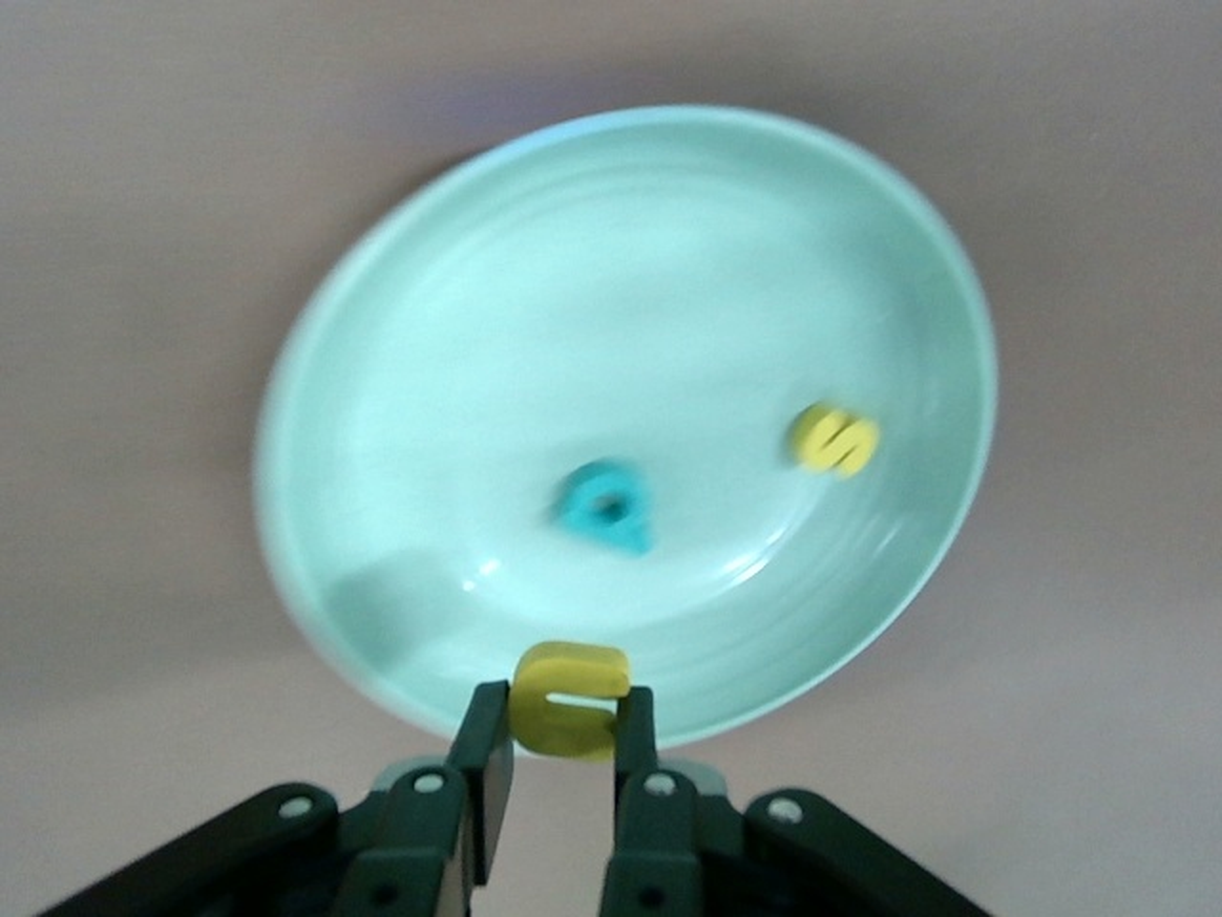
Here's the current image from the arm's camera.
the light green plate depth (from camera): 20.9 cm
